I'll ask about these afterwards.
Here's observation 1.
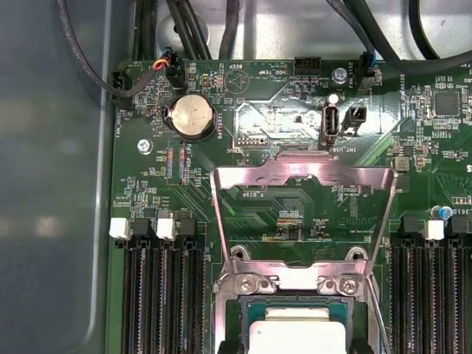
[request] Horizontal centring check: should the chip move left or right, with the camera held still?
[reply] Left.
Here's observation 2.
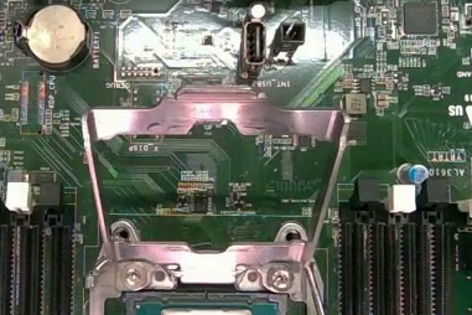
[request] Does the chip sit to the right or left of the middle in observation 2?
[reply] Right.
